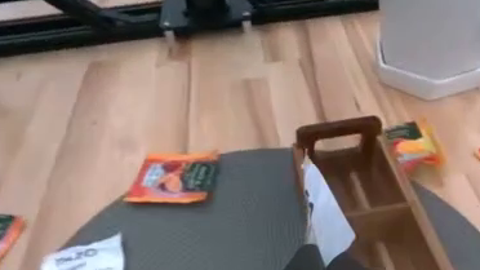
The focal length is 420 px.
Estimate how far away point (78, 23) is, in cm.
59.4
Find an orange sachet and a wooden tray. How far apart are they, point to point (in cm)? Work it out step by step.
Orange sachet: pixel (177, 176), depth ≈ 38.7 cm
Wooden tray: pixel (399, 247), depth ≈ 32.0 cm
Gap across the image ≈ 19.5 cm
Depth gap = 38.7 - 32.0 = 6.7 cm
Total distance = √(gap across the image² + depth gap²) = √(19.5² + 6.7²) = 20.6 cm
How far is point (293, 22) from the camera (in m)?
0.591
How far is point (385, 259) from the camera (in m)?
0.315
